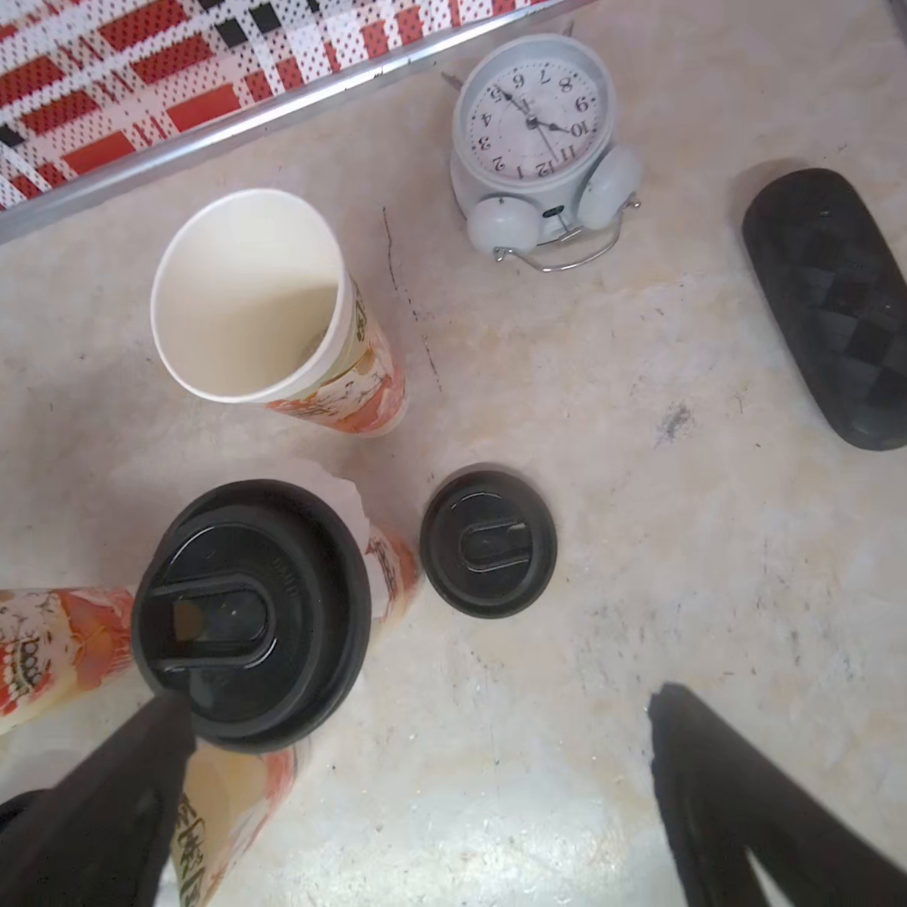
Question: If rows were numbered upward starting from the bottom edge, which of the uncovered cup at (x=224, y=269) or the black lid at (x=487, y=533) would be in a lower-numbered row?
Answer: The black lid.

Question: Which vertical rule-of-thirds line is the uncovered cup nearer to: right or left?
Answer: Left.

Question: If air were blown at the uncovered cup from the outside inward toward the photo's middle, which way would the uncovered cup be pushed, left or right?
Answer: Right.

Question: From the camera's view, if a tape measure were pulled out from the black lid to reach the gripper, which way would it extend, right or left?
Answer: Left.

